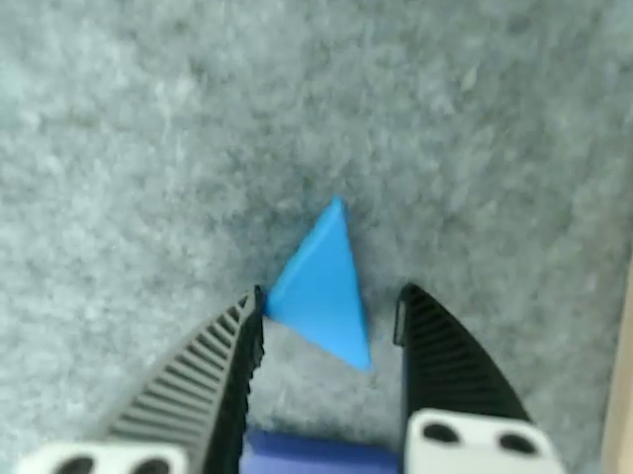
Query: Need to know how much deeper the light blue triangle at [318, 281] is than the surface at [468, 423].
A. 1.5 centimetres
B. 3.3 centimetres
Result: B.
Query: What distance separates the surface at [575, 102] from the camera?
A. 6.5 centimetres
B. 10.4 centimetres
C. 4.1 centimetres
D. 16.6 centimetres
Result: B.
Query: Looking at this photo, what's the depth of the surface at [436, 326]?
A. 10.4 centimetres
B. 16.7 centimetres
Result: A.
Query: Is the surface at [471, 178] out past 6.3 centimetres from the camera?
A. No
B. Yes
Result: B.
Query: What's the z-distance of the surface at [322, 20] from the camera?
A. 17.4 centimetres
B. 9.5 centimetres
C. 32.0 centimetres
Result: B.
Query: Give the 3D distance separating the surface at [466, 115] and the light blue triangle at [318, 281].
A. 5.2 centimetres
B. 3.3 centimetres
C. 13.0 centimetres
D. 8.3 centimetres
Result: A.
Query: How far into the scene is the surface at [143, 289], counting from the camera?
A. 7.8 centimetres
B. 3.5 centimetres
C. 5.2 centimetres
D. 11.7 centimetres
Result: D.
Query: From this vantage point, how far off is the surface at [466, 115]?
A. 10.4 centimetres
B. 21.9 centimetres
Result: A.
